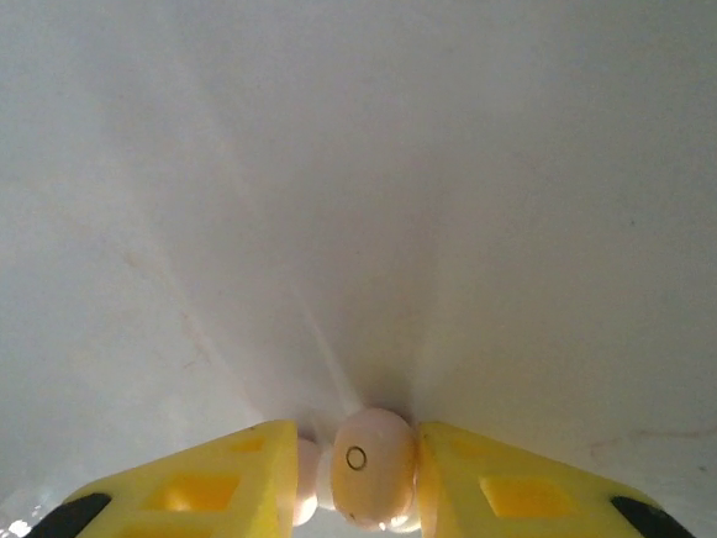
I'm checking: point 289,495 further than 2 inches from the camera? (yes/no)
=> Yes
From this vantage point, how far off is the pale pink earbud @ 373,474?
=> 3.3 inches
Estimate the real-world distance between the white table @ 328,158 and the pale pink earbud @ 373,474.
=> 2.2 inches
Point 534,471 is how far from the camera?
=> 2.8 inches
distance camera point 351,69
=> 2.6 inches
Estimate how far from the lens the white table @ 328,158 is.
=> 2.9 inches
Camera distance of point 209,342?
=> 4.3 inches
